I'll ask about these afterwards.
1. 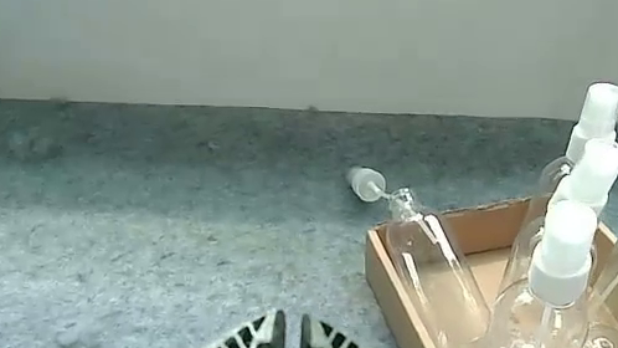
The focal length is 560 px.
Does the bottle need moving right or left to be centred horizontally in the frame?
left
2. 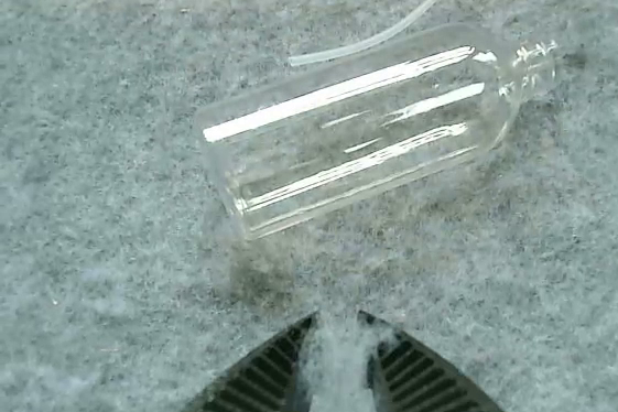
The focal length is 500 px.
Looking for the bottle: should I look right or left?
right
